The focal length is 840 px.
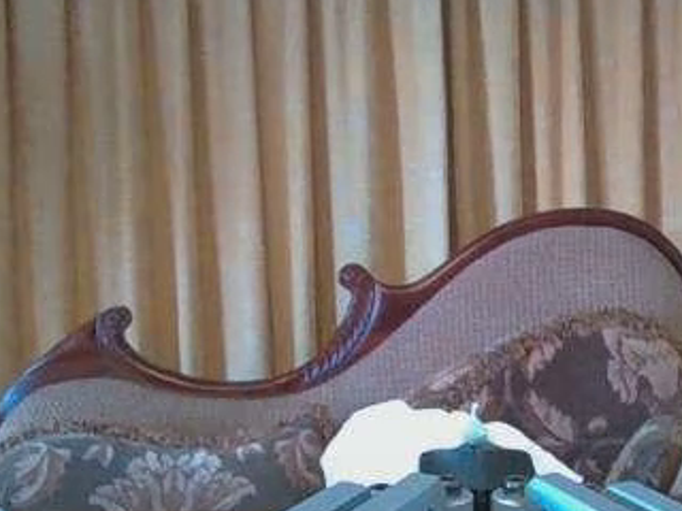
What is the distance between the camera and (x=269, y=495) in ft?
5.455

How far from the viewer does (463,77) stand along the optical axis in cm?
243.6

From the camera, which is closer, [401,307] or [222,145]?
[401,307]

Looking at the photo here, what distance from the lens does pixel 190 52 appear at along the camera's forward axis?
2486mm

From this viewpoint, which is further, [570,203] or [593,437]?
[570,203]

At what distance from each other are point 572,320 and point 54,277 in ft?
5.231

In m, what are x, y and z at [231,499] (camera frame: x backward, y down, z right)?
(-1.662, 0.480, -0.212)

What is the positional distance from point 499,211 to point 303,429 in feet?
3.297

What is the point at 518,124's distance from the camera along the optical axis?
7.996ft

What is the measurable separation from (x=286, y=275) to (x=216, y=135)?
17.99 inches

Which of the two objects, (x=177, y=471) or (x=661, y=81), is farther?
(x=661, y=81)

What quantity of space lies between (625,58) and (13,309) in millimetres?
1961

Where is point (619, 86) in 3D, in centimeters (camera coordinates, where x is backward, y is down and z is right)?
(-241.4, -50.5, 82.7)

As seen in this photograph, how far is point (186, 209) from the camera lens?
8.201 feet

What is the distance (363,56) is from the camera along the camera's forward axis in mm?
2431

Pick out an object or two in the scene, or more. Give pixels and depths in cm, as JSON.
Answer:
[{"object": "sofa", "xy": [459, 373], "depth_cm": 168.3}]

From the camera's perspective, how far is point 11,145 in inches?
100.33

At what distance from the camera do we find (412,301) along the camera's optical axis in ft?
6.381
